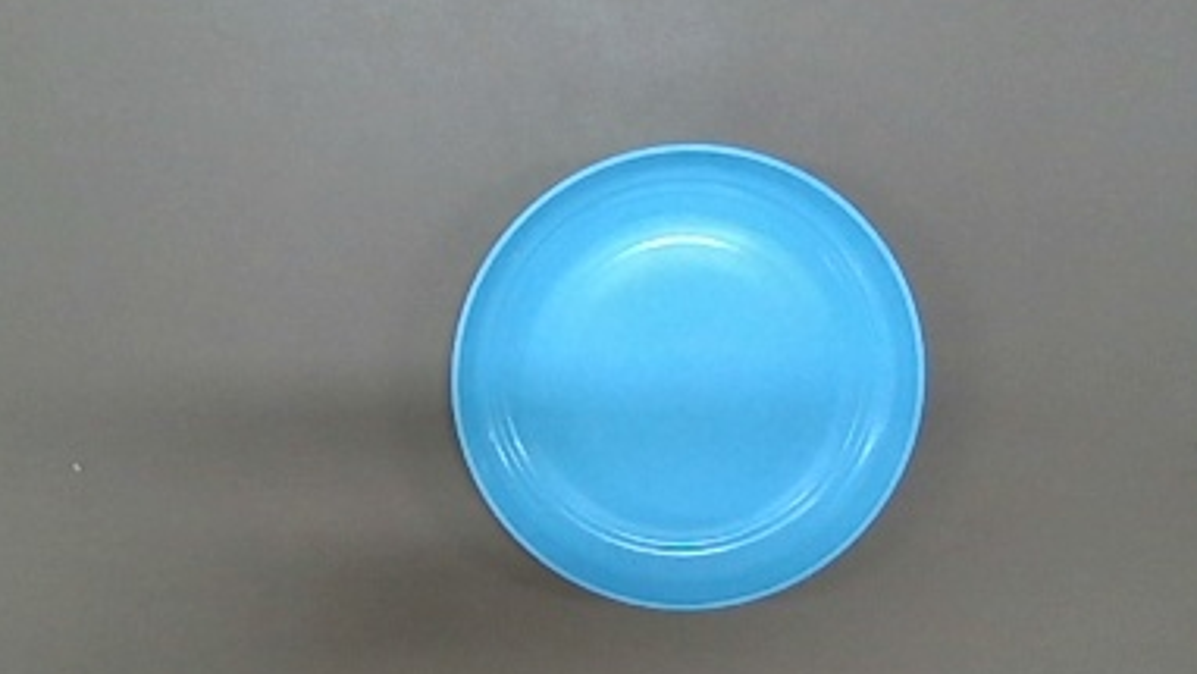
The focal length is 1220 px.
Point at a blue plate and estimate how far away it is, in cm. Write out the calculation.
Location: (687, 365)
Endpoints: (452, 376), (922, 376)
Span in the image = 922 - 452 = 470 px
Actual span ≈ 19.7 cm
Distance = focal length × actual span / span in the image = 1220 × 19.7 / 470 = 51.1 cm
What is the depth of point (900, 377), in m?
0.51
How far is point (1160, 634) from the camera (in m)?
0.55
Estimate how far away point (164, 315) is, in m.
0.52
